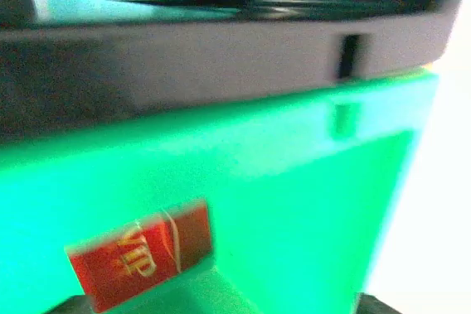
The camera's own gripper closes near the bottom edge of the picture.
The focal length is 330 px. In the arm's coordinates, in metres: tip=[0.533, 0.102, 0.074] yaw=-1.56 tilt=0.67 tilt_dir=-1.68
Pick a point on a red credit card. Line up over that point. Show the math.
Red credit card: pixel (150, 253)
Going straight down, the gripper lands at: (144, 230)
Gap right in the image ≈ 0.002 m
Gap up in the image ≈ -0.012 m
Image right, in the arm's axes = (cos(yaw), sin(yaw)) = (cos(-1.56), sin(-1.56)) = (0.011, -1.000)
Image up, in the arm's axes = (-sin(yaw), cos(yaw)) = (1.000, 0.011)
Move = gap right * image right + gap up * image up = 0.002 * (0.011, -1.000) + (-0.012) * (1.000, 0.011) = (-0.012, -0.002) m
New position = tip + move = (0.533, 0.102) + (-0.012, -0.002) = (0.521, 0.100) m
Length of the move = sqrt((-0.012)^2 + (-0.002)^2) = 0.012 m
Already lined up (within 0.02 m)? 0.012 < 0.02, so yes
